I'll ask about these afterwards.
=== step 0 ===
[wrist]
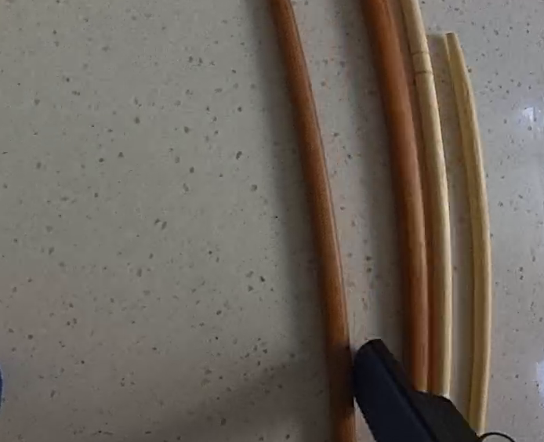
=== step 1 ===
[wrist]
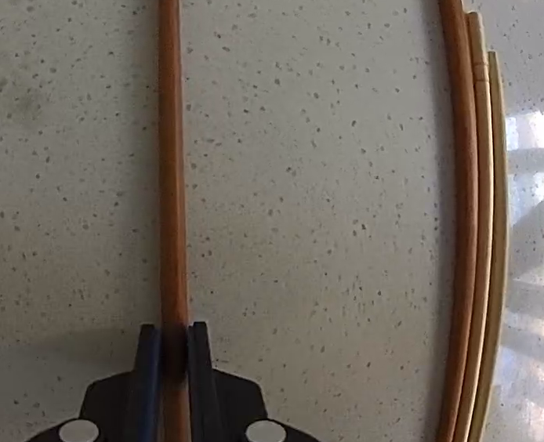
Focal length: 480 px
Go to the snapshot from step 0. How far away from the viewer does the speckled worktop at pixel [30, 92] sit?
10.9 cm.
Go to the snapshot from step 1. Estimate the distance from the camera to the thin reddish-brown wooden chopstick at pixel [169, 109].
12.5 cm.
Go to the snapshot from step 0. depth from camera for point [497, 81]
13.6 cm.
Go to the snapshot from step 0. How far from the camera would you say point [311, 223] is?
12.3 cm.
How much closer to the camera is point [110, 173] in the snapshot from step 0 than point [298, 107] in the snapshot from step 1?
2.6 cm.
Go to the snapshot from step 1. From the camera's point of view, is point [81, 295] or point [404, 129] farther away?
Point [404, 129].
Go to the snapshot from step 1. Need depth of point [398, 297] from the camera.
15.4 cm.
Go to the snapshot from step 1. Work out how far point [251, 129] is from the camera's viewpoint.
13.5 cm.
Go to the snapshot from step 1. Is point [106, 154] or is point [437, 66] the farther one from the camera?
Point [437, 66].
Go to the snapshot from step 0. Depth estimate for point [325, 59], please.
12.4 cm.
